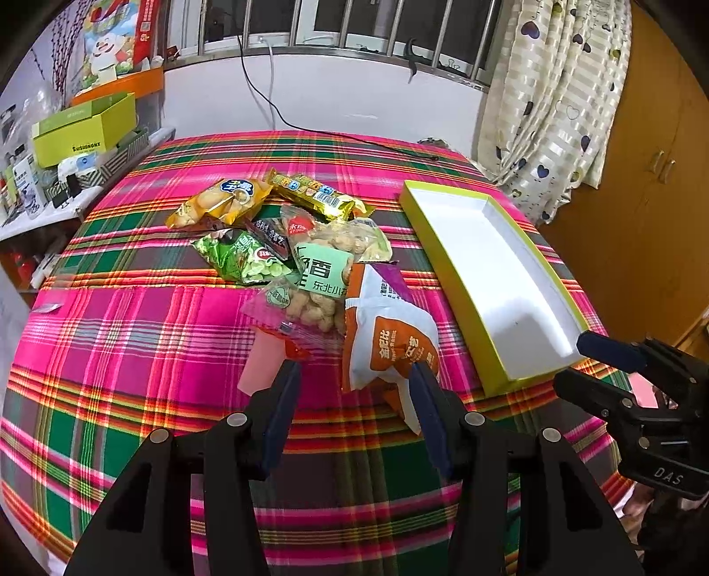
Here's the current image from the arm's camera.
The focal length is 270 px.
The range from the camera to the point at (477, 423) is 0.073 meters.
distance from the gold bar packet at (319, 195) to the shallow lime-edged white box at (492, 270) is roughly 0.217 meters
Of the two, the yellow packet at (217, 204) and the shallow lime-edged white box at (492, 270), the farther is the shallow lime-edged white box.
From where the picture was taken, the green label at (319, 283) is about 0.180 meters away.
In camera coordinates, the orange-and-white bag at (390, 341) has a depth of 0.137 meters.
From where the picture was taken, the point at (360, 266) is about 0.183 meters away.
